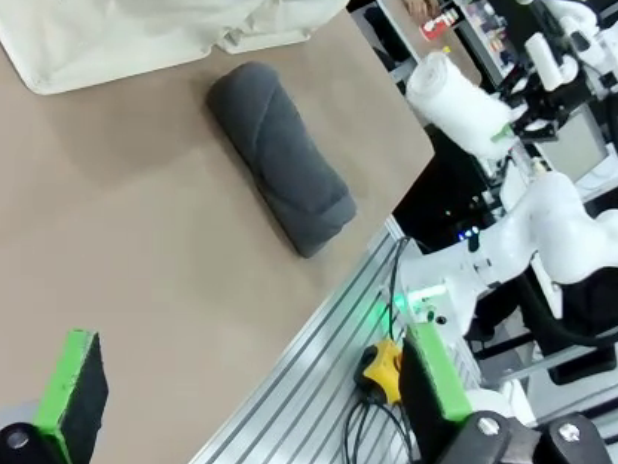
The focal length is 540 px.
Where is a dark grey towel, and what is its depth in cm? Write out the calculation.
Location: (308, 197)
Endpoints: (230, 72), (332, 236)
Size in pixels = sqrt((332 - 230)^2 + (236 - 72)^2) = 193 px
Actual size ≈ 20.8 cm
Distance = focal length * actual size / size in pixels = 540 * 20.8 / 193 = 58.2 cm
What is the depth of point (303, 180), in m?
0.564
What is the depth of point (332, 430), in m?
0.730
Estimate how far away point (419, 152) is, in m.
1.047
